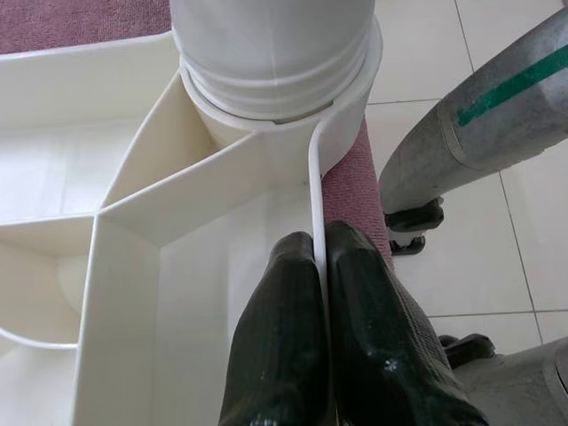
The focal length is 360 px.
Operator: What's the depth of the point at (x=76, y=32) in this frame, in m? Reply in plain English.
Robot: The point at (x=76, y=32) sits 0.223 meters from the camera.
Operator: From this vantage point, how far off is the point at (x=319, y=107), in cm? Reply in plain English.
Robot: Relative to the camera, the point at (x=319, y=107) sits at a depth of 11.2 centimeters.
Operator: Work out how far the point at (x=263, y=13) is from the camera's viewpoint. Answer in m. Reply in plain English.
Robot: From the lens, the point at (x=263, y=13) is about 0.084 meters away.
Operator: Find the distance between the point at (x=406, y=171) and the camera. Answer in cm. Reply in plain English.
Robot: The point at (x=406, y=171) has a depth from the camera of 47.2 centimeters.
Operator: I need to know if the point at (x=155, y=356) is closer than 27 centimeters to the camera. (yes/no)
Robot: Yes
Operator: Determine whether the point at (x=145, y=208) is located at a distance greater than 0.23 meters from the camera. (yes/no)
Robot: No
